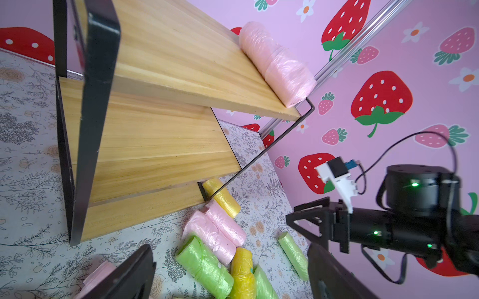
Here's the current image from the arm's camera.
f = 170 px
Query: What's the overall length of the pink roll at 287,74?
Result: ~151 mm
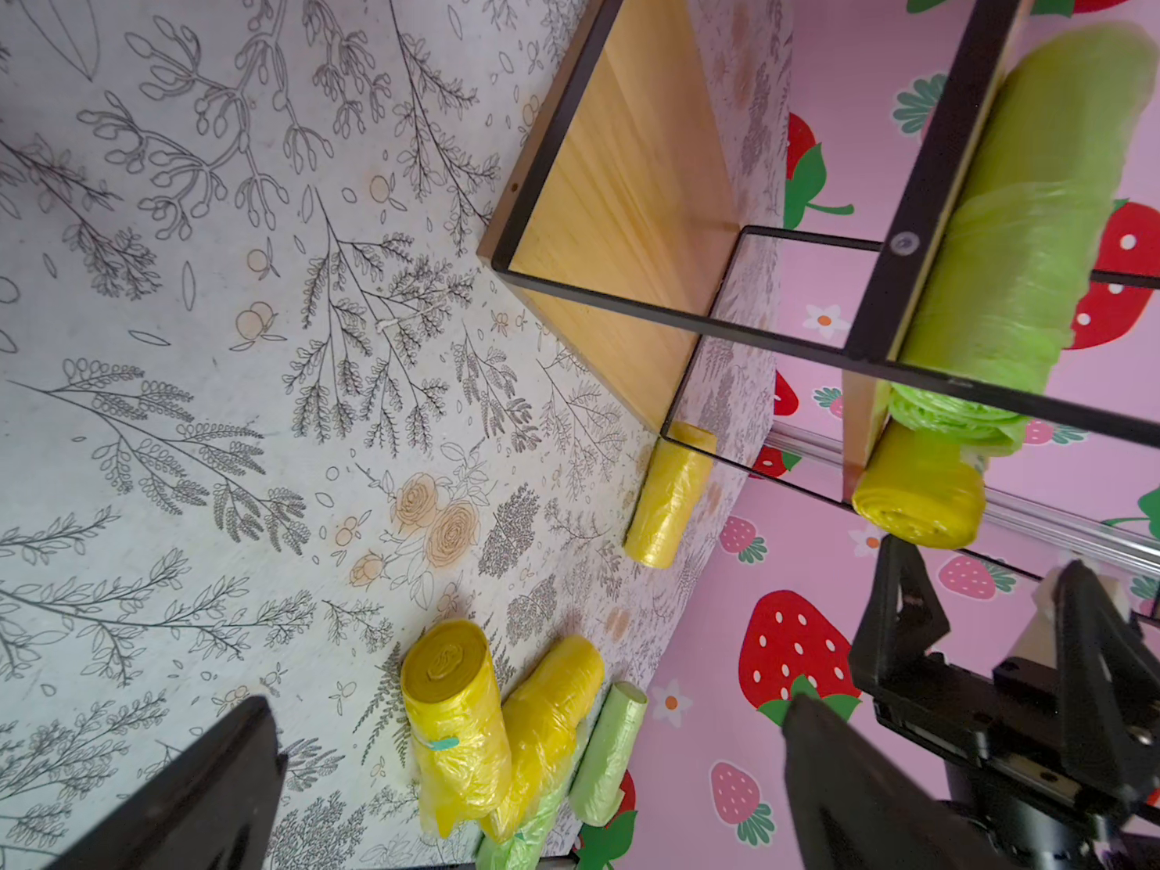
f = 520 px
Query: What's the overall length of the yellow plastic roll at 452,699?
Result: ~122 mm
